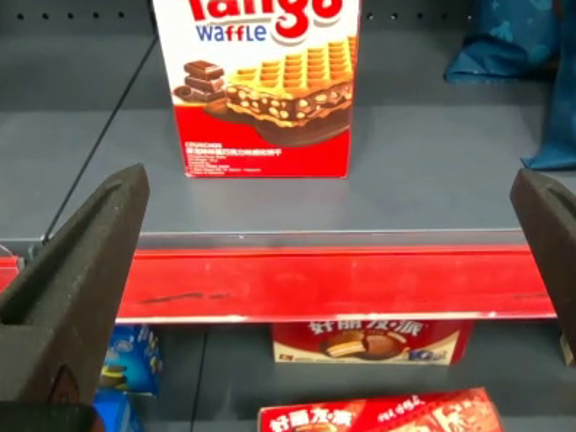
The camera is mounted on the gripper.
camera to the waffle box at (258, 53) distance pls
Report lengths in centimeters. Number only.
25.6
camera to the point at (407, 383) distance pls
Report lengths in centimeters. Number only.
64.1
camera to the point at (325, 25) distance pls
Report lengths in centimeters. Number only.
25.0
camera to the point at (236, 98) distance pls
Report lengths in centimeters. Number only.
27.3
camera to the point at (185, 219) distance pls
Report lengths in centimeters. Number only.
27.4
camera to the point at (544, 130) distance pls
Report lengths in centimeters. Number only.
33.5
